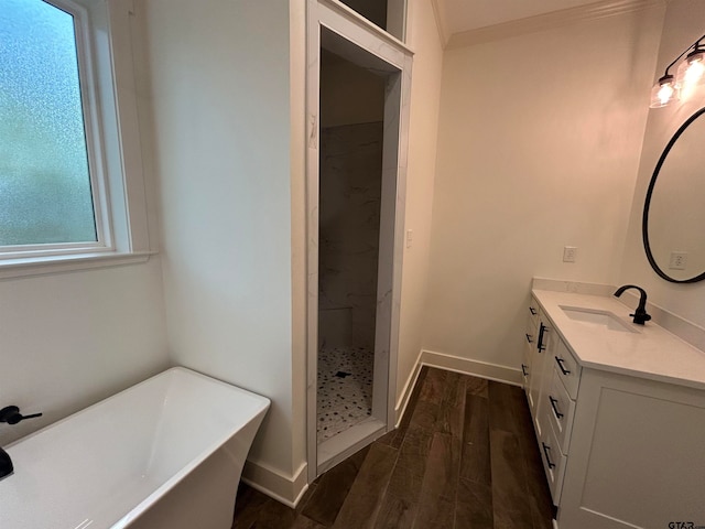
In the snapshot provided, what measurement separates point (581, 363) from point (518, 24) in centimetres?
237

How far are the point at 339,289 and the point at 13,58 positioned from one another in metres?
2.51

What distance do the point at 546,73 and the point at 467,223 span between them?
1.19m

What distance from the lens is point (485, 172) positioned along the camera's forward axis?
2289 millimetres

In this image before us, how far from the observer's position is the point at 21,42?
3.66 feet

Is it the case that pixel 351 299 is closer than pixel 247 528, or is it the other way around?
pixel 247 528

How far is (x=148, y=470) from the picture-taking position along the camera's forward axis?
4.07 ft

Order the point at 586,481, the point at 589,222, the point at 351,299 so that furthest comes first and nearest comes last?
the point at 351,299, the point at 589,222, the point at 586,481

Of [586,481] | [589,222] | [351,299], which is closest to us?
[586,481]

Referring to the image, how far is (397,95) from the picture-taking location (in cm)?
153

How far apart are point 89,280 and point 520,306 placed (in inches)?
111

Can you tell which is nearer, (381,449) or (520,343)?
(381,449)

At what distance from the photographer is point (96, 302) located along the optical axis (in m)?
1.30

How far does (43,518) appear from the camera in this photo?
0.93m

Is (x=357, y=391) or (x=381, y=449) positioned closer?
(x=381, y=449)

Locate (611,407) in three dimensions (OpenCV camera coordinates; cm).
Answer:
(105, 58, 113)

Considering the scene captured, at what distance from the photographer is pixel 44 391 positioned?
3.79ft

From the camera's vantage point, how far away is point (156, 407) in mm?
1349

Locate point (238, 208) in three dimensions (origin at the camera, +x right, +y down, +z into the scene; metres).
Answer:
(-0.51, -0.25, 1.25)

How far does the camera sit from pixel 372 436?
1777 mm

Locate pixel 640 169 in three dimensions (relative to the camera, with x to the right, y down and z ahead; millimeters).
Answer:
(1961, -649, 1897)

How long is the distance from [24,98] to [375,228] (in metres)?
2.31

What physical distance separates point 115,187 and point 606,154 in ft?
10.0
